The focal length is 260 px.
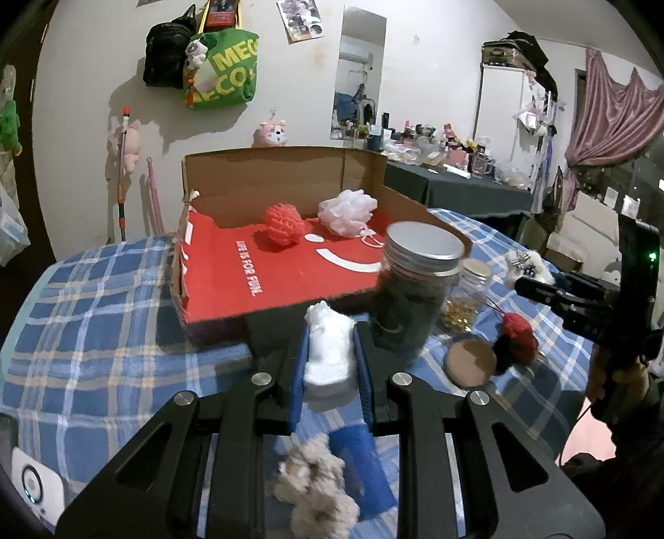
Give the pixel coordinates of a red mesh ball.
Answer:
(284, 227)

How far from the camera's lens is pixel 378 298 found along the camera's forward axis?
0.189 metres

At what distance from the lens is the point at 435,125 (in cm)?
153.8

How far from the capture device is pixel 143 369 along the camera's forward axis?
17.5 cm

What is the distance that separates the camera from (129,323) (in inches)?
8.39

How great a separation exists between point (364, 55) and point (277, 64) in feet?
1.697

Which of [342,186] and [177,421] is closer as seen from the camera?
[177,421]

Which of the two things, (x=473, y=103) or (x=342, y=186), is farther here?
(x=473, y=103)

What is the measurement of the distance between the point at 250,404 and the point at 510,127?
2.202 meters

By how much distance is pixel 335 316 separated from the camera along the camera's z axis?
119 millimetres

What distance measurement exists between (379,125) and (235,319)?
151.6cm

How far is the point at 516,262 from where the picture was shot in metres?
0.204

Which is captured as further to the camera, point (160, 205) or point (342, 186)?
point (160, 205)

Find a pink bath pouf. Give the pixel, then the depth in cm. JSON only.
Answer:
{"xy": [347, 212], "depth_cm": 40.3}

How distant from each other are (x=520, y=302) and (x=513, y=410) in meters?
0.189

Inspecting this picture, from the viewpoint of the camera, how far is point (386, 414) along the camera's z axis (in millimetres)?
67

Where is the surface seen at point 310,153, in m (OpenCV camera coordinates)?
(-0.033, -0.193, 0.416)

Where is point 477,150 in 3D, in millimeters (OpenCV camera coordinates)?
(939, -728, 1316)

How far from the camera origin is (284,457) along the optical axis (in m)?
0.141
